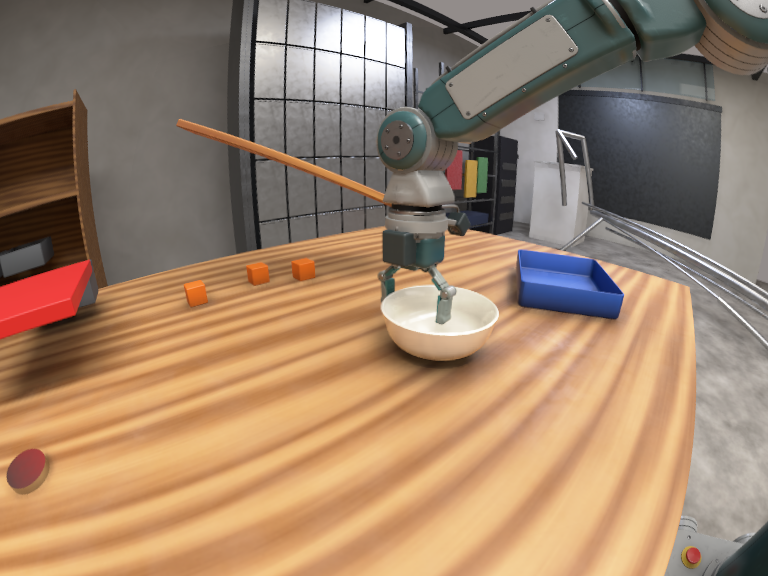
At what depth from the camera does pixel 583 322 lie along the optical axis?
1.477 feet

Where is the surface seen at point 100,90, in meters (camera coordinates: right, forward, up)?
(-2.447, 1.770, 1.705)

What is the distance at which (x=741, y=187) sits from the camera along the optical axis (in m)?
2.706

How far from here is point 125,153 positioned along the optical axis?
7.036ft

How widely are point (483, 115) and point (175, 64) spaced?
3.345 meters

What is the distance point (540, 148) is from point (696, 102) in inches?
118.15

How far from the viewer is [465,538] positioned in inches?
6.65

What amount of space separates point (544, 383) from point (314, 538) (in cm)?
27.2

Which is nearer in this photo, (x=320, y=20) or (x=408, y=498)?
(x=408, y=498)

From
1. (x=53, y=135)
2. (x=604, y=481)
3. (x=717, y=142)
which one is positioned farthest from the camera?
(x=717, y=142)

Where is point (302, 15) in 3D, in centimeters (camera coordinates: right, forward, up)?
(-65.7, 200.6, 219.7)

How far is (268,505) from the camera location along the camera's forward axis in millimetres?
191

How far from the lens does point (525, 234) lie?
481.1cm

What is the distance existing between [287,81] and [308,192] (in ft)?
3.060

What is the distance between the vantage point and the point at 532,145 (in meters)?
5.266

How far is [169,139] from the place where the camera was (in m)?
2.388

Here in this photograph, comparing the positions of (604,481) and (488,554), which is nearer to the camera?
(488,554)

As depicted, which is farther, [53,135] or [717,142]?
[717,142]

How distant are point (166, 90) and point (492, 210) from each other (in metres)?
4.167

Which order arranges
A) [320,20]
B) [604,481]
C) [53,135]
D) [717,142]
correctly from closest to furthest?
[604,481] → [53,135] → [320,20] → [717,142]

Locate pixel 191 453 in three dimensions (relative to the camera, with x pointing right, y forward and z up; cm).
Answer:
(-16.2, 22.5, -14.0)

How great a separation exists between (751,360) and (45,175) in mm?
4971

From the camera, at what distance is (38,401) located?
230mm
